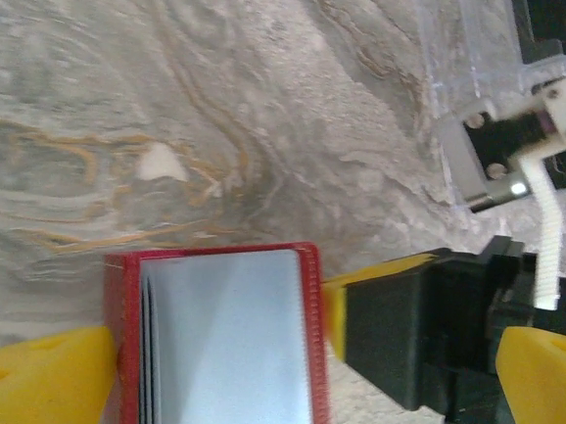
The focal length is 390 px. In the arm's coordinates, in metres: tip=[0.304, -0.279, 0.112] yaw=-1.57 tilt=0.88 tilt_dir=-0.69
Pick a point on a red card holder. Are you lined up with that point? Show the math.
Red card holder: at (126, 394)
Spot straight below the gripper: (173, 316)
Error right in the image ≈ -0.027 m
Error up in the image ≈ -0.018 m
Image right, in the arm's axes = (cos(yaw), sin(yaw)) = (cos(-1.57), sin(-1.57)) = (0.001, -1.000)
Image up, in the arm's axes = (-sin(yaw), cos(yaw)) = (1.000, 0.001)
Move = error right × image right + error up × image up = -0.027 × (0.001, -1.000) + (-0.018) × (1.000, 0.001) = (-0.018, 0.027) m
New position = tip + move = (0.304, -0.279) + (-0.018, 0.027) = (0.286, -0.252) m
Length of the move = √((-0.018)² + 0.027²) = 0.032 m
Lined up (within 0.02 m)? 0.032 ≥ 0.02, so no
